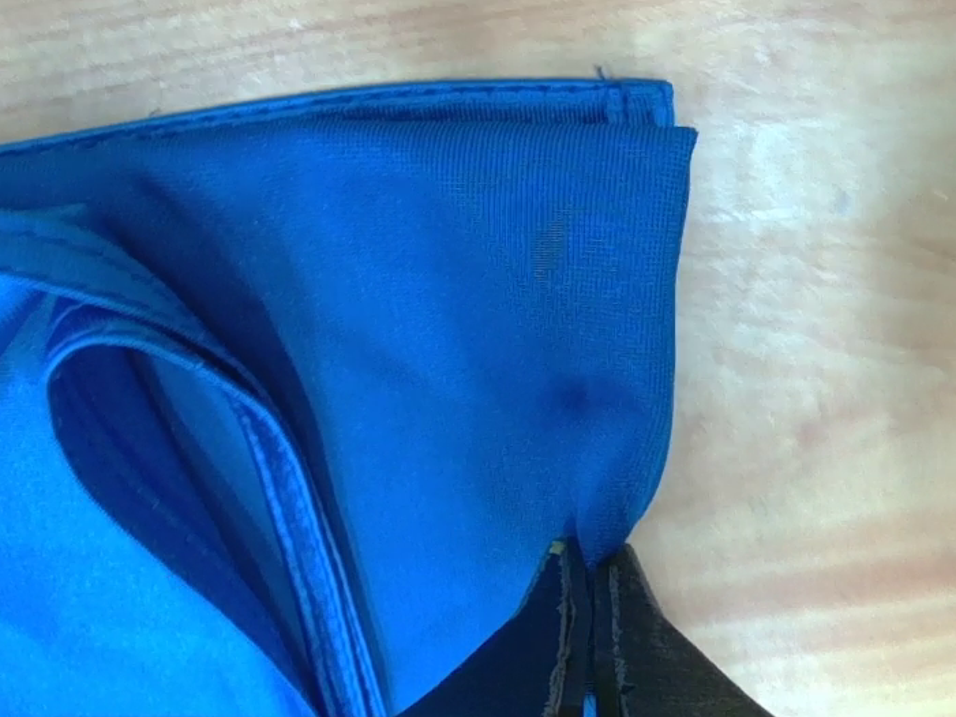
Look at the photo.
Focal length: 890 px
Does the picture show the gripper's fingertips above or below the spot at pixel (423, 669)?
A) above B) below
A
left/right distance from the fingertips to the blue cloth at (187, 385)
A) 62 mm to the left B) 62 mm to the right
A
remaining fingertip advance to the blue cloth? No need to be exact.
13 mm
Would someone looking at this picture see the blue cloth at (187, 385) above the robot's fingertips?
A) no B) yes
B
